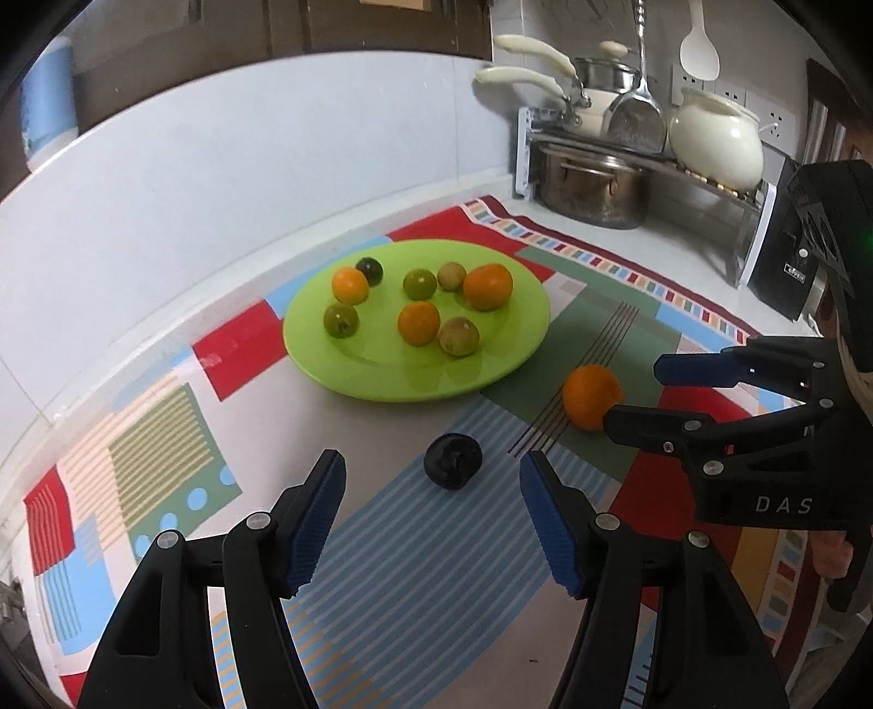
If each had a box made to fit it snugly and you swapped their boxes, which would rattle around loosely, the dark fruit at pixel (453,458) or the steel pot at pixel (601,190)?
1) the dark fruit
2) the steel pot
1)
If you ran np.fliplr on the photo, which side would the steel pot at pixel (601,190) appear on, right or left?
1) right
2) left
2)
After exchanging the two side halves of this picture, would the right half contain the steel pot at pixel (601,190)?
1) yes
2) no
2)
